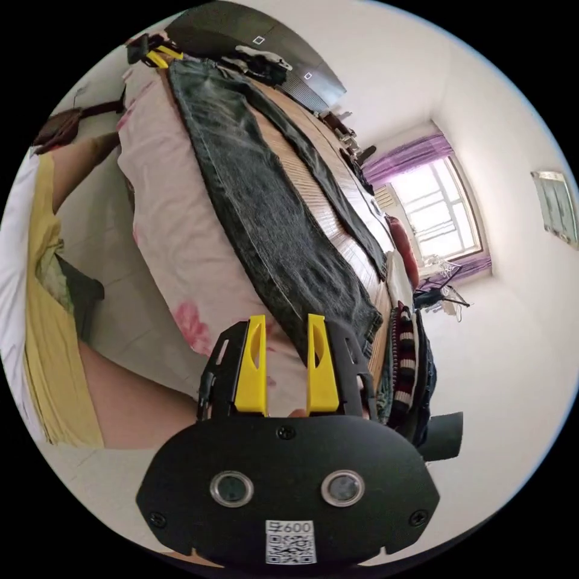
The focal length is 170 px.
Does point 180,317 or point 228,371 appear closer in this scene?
point 228,371

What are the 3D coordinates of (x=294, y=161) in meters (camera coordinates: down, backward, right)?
(-0.372, -0.384, 0.012)

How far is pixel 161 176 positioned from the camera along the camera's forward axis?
0.165 meters

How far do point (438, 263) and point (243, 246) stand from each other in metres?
3.860

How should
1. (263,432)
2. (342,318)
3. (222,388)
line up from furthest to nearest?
(342,318), (222,388), (263,432)

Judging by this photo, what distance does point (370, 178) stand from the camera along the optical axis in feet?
10.023

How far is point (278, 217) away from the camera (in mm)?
250

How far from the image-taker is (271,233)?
22.7cm

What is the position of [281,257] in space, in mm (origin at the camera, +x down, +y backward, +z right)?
(-52, -225, -11)

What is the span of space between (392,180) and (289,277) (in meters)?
4.427

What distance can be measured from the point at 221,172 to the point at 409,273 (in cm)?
165.6

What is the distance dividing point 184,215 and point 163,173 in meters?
0.085

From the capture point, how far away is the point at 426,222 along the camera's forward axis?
304.2 cm

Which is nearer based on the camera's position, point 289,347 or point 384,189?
point 289,347

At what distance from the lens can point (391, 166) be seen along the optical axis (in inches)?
105.28

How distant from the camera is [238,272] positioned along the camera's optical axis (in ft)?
0.658

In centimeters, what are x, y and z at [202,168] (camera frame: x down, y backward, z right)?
(-17.2, -17.2, -11.8)

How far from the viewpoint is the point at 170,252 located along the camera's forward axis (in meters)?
0.202

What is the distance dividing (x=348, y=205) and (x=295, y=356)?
1.939ft

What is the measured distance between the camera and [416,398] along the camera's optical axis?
0.287 meters

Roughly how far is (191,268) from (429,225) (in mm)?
4767

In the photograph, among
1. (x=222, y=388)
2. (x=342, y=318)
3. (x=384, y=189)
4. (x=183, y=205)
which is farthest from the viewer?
(x=384, y=189)

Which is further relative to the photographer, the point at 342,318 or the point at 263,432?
the point at 342,318
